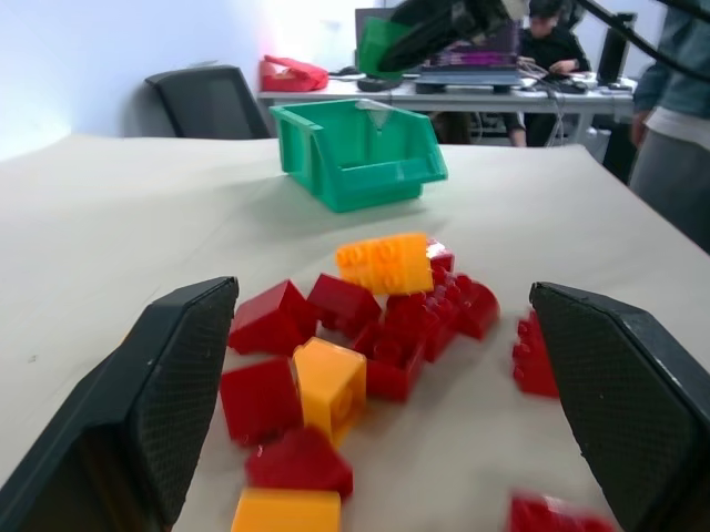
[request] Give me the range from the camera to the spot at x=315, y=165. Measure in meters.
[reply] 0.474m.
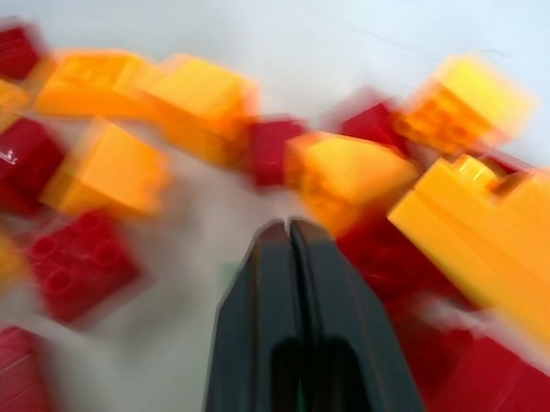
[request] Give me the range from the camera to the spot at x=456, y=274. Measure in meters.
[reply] 0.089m.
